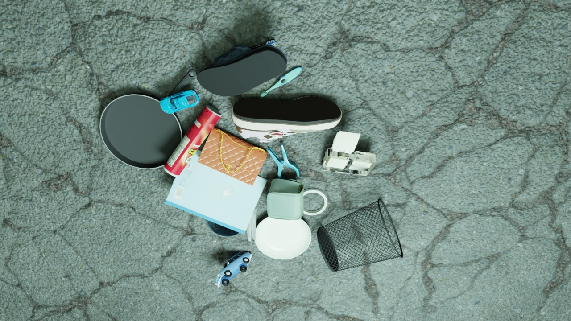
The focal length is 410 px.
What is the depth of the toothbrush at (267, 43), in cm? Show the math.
Edge pixels: (215, 60), (275, 40)
Physical size across the view ≈ 16.4 cm
Size in pixels = √((275 − 215)² + (60 − 40)²) = 63 px
Depth = focal length × physical size / size in pixels = 410 × 16.4 / 63 = 106.7 cm
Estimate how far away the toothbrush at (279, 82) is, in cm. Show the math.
Edge pixels: (260, 96), (302, 67)
Physical size across the view ≈ 13.5 cm
Size in pixels = √((302 − 260)² + (96 − 67)²) = 51 px
Depth = focal length × physical size / size in pixels = 410 × 13.5 / 51 = 108.5 cm
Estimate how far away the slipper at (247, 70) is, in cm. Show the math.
Edge pixels: (204, 88), (285, 55)
Physical size across the view ≈ 22.1 cm
Size in pixels = √((285 − 204)² + (88 − 55)²) = 87 px
Depth = focal length × physical size / size in pixels = 410 × 22.1 / 87 = 104.1 cm
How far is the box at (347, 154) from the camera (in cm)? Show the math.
Edge pixels: (323, 157), (375, 157)
Physical size across the view ≈ 14.7 cm
Size in pixels = 375 − 323 = 52 px
Depth = focal length × physical size / size in pixels = 410 × 14.7 / 52 = 115.9 cm
